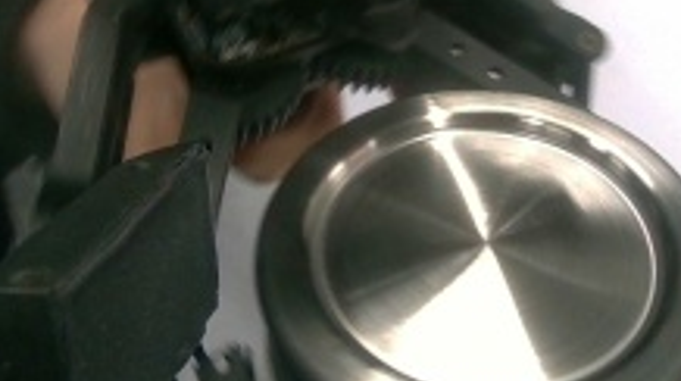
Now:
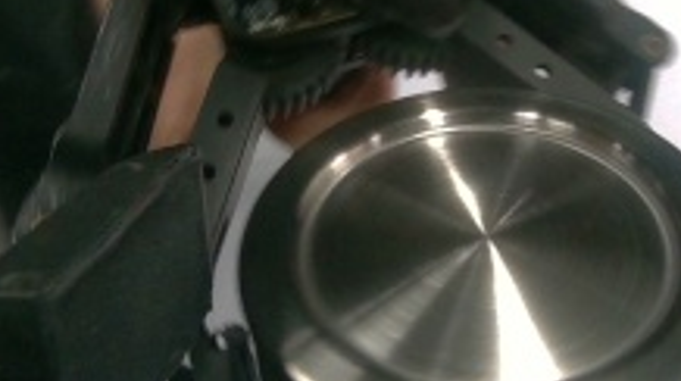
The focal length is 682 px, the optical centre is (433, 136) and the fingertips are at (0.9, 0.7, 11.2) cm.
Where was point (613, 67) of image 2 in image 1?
[555, 64]
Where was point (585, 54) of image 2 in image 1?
[529, 55]
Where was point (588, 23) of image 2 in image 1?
[530, 26]
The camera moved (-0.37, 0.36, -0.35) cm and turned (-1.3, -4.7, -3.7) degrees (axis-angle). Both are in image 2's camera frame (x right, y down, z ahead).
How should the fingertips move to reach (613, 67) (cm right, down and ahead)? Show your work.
Match in image 1: (555, 64)
Lens distortion: too large to triangulate
Depth by eye ≈ 16.4 cm
Right of the camera = (x - centre x) · depth / focal length = (613 - 433) · 16.4 / 682 = 4.3 cm
Down from the camera = (y - centre y) · depth / focal length = (67 - 136) · 16.4 / 682 = -1.7 cm
From the fingertips = (right, down, depth) - fingertips = (4.3, -1.7, 16.4) - (0.9, 0.7, 11.2) = (3.4, -2.4, 5.2) cm
Would the fingertips close on that exact spot? no
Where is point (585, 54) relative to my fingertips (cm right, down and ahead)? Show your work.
Match in image 1: (529, 55)
Lens distortion: small
Corrected for the turn = (529, 55) rotated by (1.3, 4.7, 3.7) degrees = (593, 46)
Parallax in x = 593 - 585 = 8 px, too small to triangulate
Depth by eye ≈ 16.5 cm
Right of the camera = (x - centre x) · depth / focal length = (585 - 433) · 16.5 / 682 = 3.7 cm
Down from the camera = (y - centre y) · depth / focal length = (54 - 136) · 16.5 / 682 = -2.0 cm
From the fingertips = (right, down, depth) - fingertips = (3.7, -2.0, 16.5) - (0.9, 0.7, 11.2) = (2.8, -2.7, 5.3) cm
Would the fingertips close on that exact spot? no
